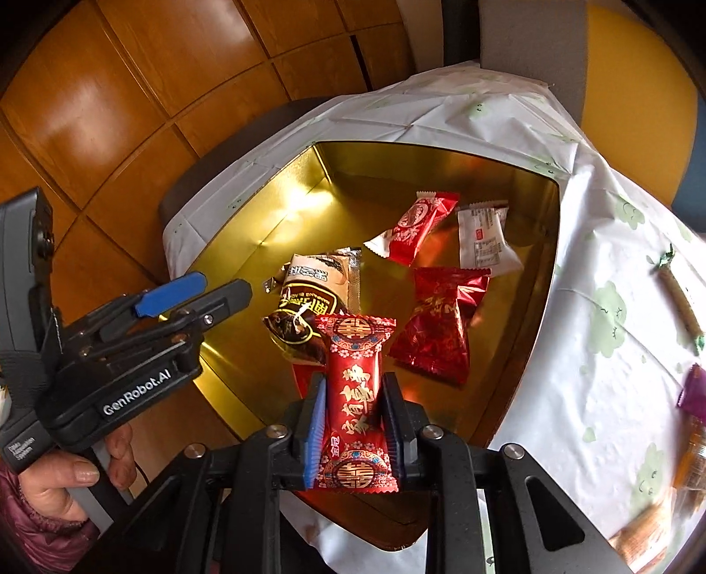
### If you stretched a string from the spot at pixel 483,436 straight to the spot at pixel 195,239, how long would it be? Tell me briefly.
approx 42.9 cm

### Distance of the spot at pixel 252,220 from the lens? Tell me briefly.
Somewhere near 27.1 cm.

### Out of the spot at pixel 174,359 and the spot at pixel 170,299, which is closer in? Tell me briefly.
The spot at pixel 174,359, it seems.

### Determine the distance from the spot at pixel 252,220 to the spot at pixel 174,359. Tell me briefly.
It comes to 21.9 cm.

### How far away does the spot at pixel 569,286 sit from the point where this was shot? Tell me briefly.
16.7 cm or so.

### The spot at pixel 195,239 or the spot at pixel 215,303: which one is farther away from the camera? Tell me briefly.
Probably the spot at pixel 195,239.

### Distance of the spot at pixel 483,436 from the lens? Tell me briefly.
The camera is 11.3 cm from the spot at pixel 483,436.

